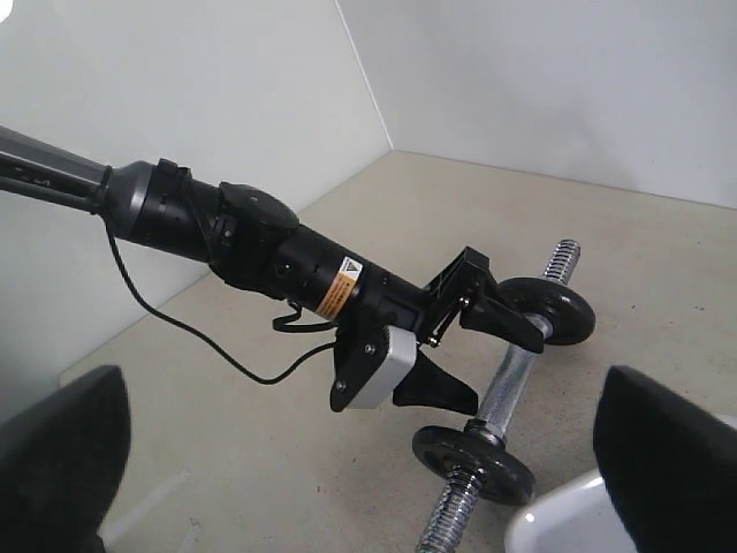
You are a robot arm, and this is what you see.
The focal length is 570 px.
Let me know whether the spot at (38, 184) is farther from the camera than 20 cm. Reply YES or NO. YES
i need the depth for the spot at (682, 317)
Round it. 54 cm
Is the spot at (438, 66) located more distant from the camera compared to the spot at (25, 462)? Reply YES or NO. YES
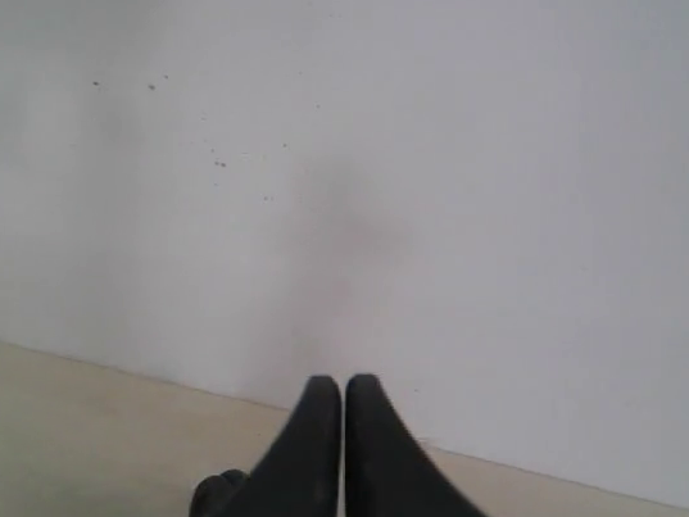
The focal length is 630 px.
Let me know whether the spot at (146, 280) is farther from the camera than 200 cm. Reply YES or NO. NO
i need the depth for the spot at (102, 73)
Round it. 83 cm
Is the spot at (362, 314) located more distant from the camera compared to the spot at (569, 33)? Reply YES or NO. YES
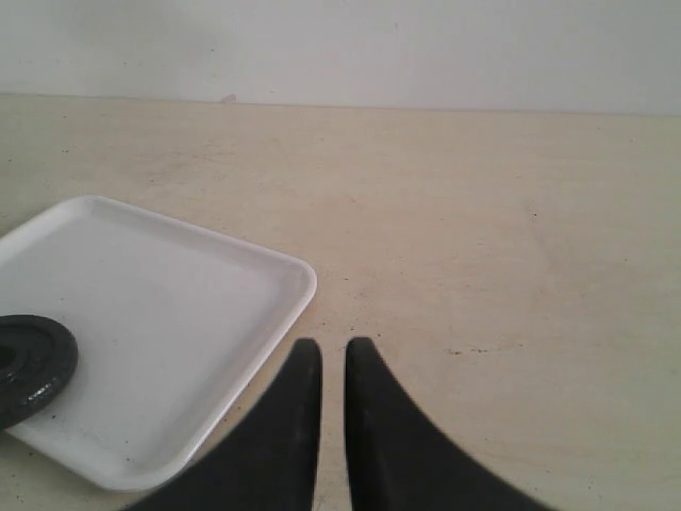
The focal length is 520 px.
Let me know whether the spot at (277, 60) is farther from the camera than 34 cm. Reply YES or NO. YES
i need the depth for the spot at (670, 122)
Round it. 63 cm
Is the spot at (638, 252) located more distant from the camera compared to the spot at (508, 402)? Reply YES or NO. YES
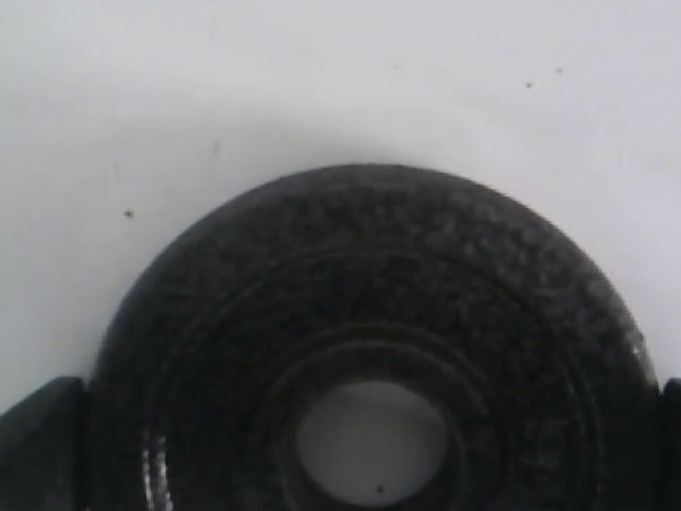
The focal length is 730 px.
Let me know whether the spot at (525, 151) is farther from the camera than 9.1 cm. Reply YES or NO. YES
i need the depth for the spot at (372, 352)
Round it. 10 cm
